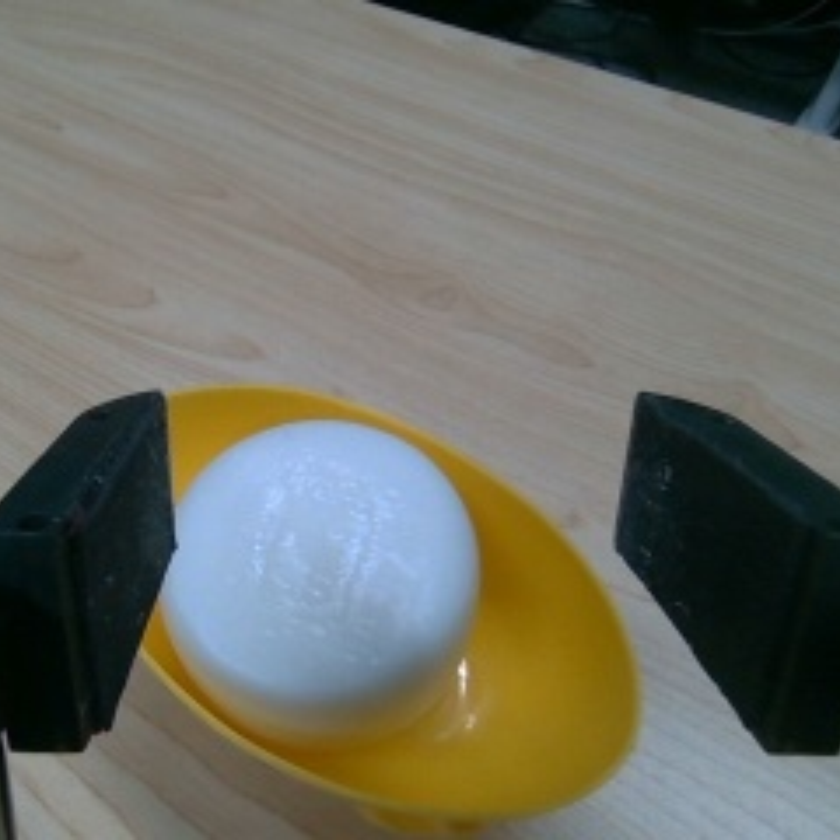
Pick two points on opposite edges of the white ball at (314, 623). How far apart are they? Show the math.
Real size ≈ 6.4 cm
Endpoints: (293, 741), (350, 424)
Apparent size = √((350 - 293)² + (741 - 424)²) = 322 px
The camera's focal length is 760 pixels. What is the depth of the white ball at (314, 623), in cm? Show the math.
Depth = focal length × real size / apparent size = 760 × 6.4 / 322 = 15.1 cm
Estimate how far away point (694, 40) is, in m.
1.578
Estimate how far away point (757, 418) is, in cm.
24.1
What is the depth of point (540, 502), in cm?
22.4
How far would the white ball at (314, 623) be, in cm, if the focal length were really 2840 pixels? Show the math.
Depth = focal length × real size / apparent size = 2840 × 6.4 / 322 = 56.4 cm
